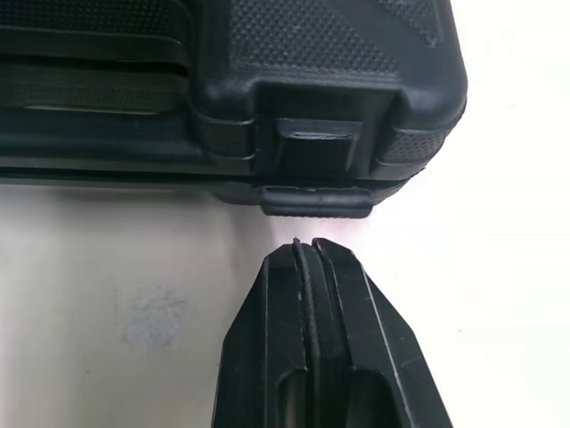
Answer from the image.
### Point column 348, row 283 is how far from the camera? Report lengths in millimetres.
About 70mm

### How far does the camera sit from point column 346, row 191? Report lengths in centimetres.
About 9.5cm

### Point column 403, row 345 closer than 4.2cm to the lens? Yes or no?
No

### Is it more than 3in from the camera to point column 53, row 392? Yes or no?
Yes

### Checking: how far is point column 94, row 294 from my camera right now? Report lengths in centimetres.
About 12.0cm

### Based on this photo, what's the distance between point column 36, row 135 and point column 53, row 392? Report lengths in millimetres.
About 82mm

